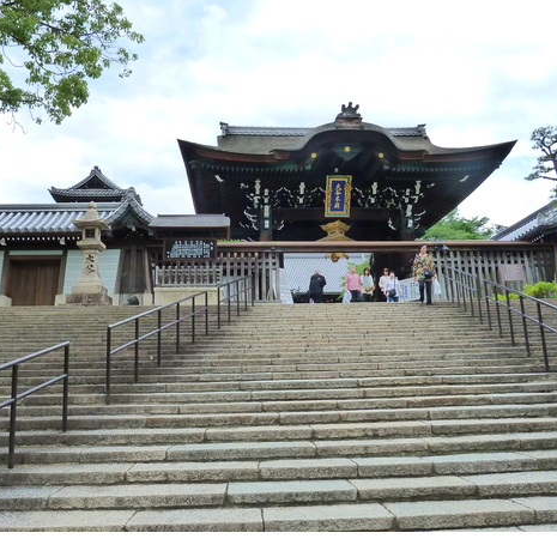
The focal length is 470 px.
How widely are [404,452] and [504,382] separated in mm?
2479

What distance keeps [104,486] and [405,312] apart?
707 cm

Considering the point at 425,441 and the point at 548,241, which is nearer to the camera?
the point at 425,441

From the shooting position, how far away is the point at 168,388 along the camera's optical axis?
5762 mm

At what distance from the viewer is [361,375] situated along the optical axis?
6259 millimetres

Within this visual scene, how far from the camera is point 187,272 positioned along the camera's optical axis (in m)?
11.7

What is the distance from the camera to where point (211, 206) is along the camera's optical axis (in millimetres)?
16683

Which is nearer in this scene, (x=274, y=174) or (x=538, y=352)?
(x=538, y=352)

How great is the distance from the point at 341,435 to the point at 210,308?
580 cm

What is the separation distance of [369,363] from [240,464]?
2.99 meters

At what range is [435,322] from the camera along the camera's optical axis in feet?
28.9

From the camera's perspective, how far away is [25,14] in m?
7.58

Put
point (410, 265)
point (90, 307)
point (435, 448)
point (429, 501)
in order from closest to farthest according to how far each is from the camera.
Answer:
point (429, 501), point (435, 448), point (90, 307), point (410, 265)

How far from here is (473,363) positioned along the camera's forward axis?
6693 millimetres

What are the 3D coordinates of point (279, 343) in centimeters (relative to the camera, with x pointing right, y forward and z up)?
(1, 756, -103)

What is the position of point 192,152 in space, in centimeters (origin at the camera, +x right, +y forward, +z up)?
(-246, 1312, 358)

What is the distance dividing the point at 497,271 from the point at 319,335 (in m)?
6.35

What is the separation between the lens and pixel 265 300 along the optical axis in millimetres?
11257

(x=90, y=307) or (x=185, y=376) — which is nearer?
(x=185, y=376)

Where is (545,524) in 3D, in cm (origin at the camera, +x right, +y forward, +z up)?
(183, 337, -168)

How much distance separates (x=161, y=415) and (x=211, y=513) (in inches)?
74.5

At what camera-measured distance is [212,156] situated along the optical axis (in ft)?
42.6

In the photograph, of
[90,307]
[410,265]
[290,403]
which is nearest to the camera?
[290,403]
